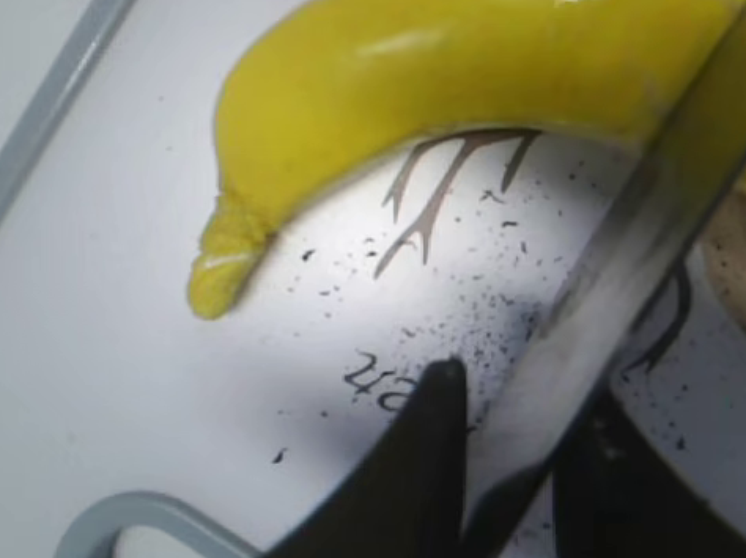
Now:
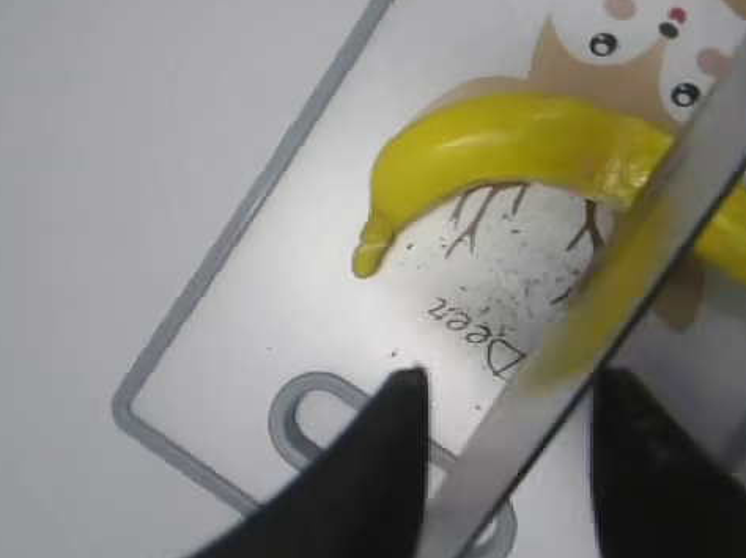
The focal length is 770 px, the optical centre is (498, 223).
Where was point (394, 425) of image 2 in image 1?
on the gripper
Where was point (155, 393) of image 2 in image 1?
out of view
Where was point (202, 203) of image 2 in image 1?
out of view
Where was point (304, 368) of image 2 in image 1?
[117, 485]
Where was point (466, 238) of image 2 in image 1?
[415, 237]
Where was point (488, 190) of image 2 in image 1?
[457, 147]
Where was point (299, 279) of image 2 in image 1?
[95, 318]
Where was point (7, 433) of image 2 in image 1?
out of view
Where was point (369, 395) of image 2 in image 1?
[236, 533]
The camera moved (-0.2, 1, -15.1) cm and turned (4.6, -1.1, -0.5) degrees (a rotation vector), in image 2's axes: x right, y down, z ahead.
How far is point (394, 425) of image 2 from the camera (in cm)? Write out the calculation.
In image 1: it moves with the camera, so can't triangulate
Depth ≈ 9.7 cm
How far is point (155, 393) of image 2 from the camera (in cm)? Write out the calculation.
In image 1: out of view, so can't triangulate
Depth ≈ 31.9 cm
